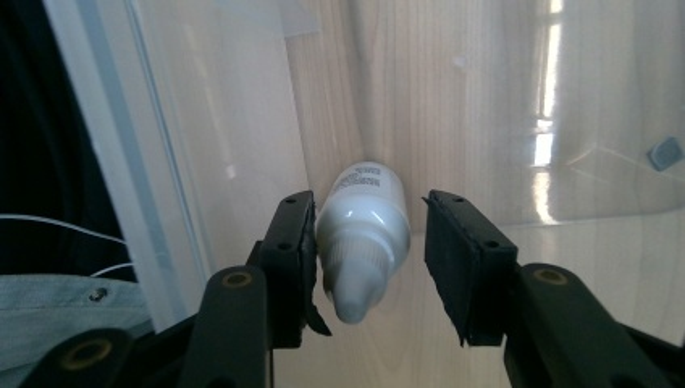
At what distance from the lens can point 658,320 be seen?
0.16m

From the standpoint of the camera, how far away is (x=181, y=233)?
6.94 inches

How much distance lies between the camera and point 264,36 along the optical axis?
0.14 m

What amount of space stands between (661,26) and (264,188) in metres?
0.17

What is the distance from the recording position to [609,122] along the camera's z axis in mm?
141

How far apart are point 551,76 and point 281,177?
11.9 centimetres

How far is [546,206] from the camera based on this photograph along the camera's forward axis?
0.505 ft

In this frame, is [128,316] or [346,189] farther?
[128,316]

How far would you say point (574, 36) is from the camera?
133 mm

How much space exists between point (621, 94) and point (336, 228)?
13.1 cm

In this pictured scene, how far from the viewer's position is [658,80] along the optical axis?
0.440ft

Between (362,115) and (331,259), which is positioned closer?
(331,259)

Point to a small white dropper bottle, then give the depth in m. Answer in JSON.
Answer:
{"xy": [364, 235], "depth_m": 0.083}

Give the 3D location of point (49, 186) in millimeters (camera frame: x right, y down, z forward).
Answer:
(-154, -4, 184)

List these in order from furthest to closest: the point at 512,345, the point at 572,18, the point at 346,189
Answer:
the point at 572,18 → the point at 346,189 → the point at 512,345

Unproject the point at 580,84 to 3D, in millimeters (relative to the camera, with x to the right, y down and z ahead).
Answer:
(94, -43, 138)

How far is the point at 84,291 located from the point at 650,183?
0.33 m

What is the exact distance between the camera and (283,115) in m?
0.15
